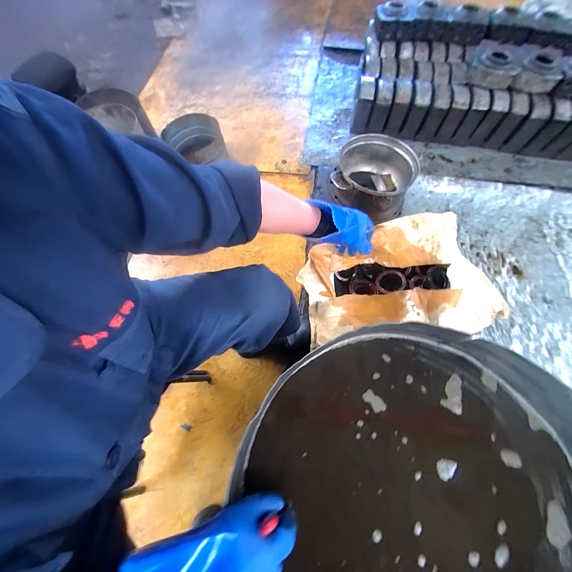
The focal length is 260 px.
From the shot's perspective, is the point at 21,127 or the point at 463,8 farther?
the point at 463,8

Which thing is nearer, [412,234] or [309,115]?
[412,234]

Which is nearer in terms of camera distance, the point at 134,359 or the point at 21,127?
the point at 21,127

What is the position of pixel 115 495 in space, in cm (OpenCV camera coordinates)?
(-24.6, 30.2, 36.8)

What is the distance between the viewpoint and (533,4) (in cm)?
141.3

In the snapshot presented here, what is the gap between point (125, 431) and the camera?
273 millimetres

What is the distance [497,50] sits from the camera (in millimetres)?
948

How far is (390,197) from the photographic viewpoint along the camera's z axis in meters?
0.704

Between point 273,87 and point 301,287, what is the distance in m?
1.151

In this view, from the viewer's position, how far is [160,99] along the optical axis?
1.448 metres

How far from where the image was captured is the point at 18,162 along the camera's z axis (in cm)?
15.4

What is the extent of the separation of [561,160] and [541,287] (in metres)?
0.623

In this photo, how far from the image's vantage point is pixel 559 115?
0.941 metres

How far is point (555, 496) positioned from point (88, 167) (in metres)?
0.762

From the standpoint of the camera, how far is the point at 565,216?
0.923 meters

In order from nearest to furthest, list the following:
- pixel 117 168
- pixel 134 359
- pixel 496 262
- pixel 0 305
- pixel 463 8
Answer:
pixel 0 305 < pixel 117 168 < pixel 134 359 < pixel 496 262 < pixel 463 8

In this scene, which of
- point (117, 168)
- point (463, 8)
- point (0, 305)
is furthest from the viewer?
point (463, 8)

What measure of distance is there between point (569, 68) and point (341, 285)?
3.903 feet

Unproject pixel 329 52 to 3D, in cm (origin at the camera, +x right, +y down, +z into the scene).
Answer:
(23.7, -125.9, 137.6)

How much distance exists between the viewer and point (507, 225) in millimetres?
933

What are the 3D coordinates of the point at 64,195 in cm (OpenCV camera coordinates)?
(-15.4, -6.3, 17.8)

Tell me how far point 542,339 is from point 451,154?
787 millimetres

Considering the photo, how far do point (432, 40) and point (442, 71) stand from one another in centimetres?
19.4
